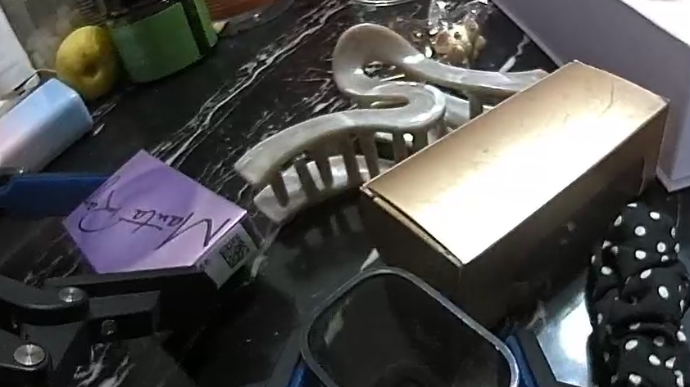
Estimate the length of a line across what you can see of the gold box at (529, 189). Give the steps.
Real size ~ 5.9 cm
Edge pixels: (482, 113), (578, 267)
Apparent size = sqrt((578 - 482)**2 + (267 - 113)**2) = 181 px
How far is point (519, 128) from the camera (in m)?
0.154
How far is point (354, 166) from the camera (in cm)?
18.5
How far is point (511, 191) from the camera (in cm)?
13.4
